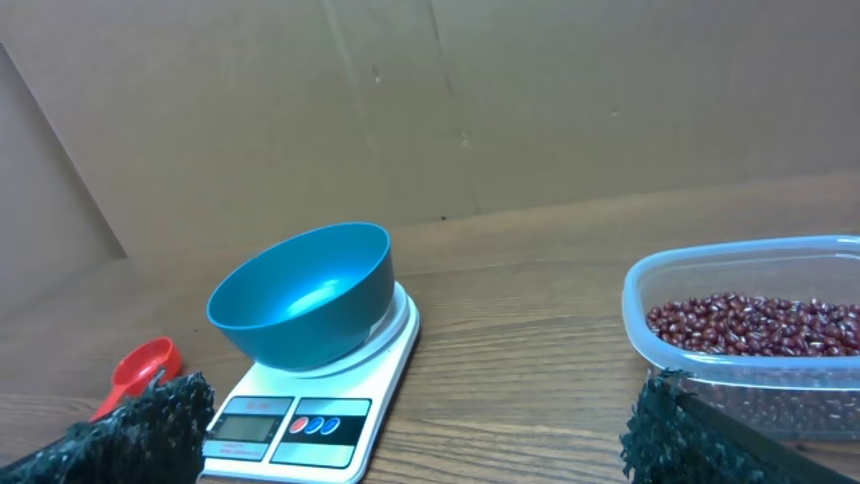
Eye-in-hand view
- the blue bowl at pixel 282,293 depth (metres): 0.45
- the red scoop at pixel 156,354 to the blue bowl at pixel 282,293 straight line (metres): 0.18
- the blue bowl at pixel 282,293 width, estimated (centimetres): 14
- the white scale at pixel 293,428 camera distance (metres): 0.33
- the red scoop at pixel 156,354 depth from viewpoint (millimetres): 488
